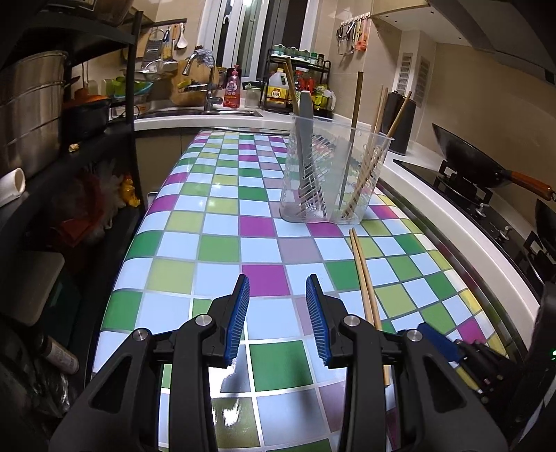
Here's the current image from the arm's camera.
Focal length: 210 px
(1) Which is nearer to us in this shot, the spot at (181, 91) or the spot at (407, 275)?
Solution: The spot at (407, 275)
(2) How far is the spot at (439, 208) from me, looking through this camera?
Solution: 340 millimeters
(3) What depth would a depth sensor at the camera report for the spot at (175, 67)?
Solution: 903 millimeters
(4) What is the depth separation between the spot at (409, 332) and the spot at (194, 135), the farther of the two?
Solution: 704 millimeters
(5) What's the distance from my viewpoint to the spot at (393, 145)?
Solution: 713 millimeters
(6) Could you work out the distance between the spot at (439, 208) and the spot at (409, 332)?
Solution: 395 millimeters
